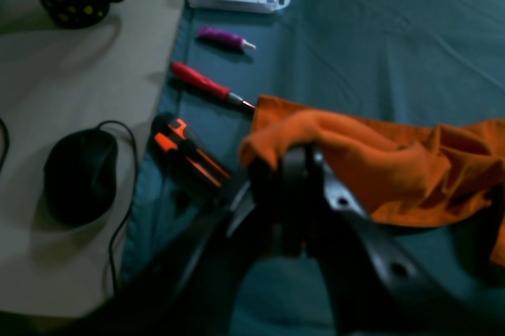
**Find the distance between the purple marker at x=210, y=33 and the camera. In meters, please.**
0.380 meters

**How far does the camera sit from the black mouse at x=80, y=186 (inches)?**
10.7 inches

